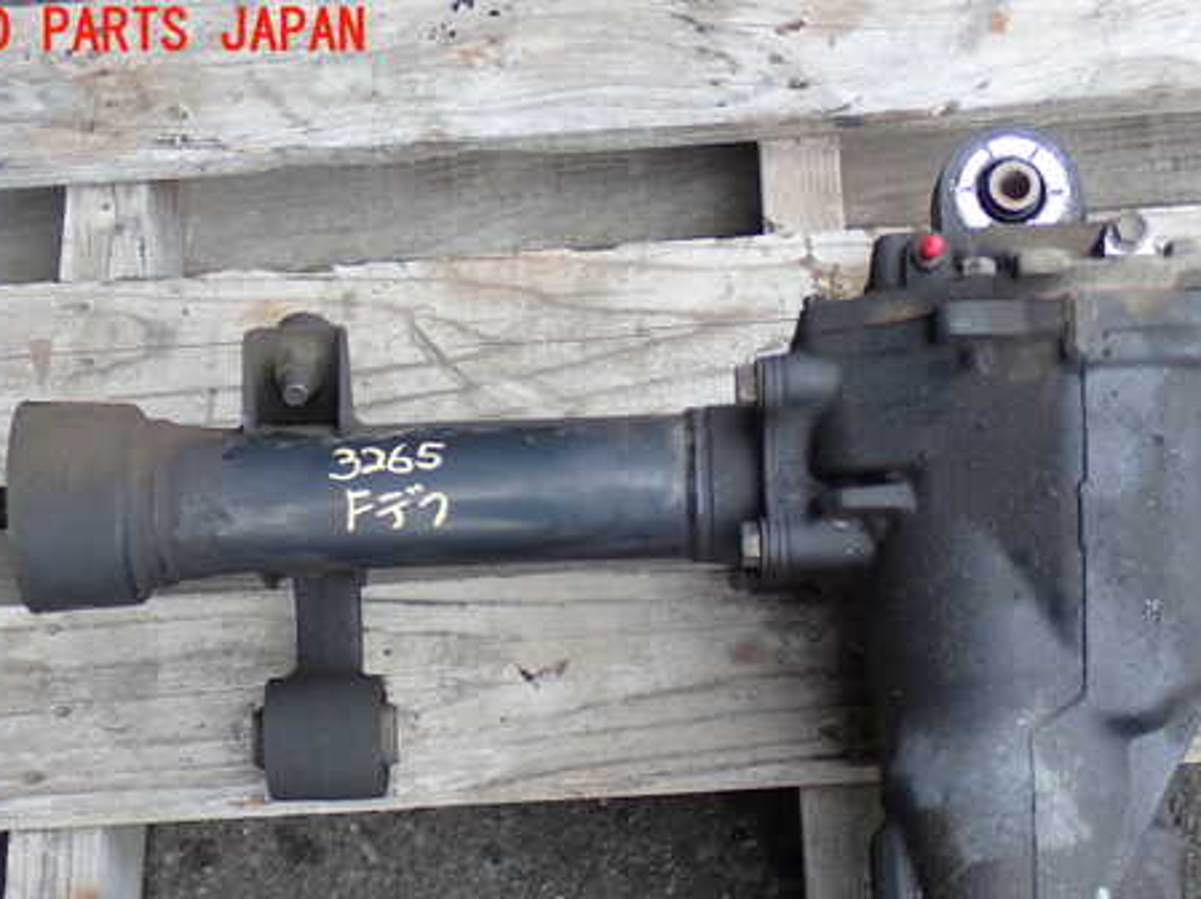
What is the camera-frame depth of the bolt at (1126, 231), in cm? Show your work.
Opposite edges: (1100, 237), (1154, 237)
Physical size parallel to the image plane ≈ 2.4 cm
Size in the image = 1154 − 1100 = 54 px
Focal length ≈ 2510 px
Depth = focal length × physical size ÷ size in the image = 2510 × 2.4 ÷ 54 = 111.6 cm
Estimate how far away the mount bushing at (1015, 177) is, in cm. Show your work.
Opposite edges: (932, 194), (1081, 195)
Physical size parallel to the image plane ≈ 6.6 cm
Size in the image = √((1081 − 932)² + (195 − 194)²) = 149 px
Depth = focal length × physical size ÷ size in the image = 2510 × 6.6 ÷ 149 = 111.2 cm
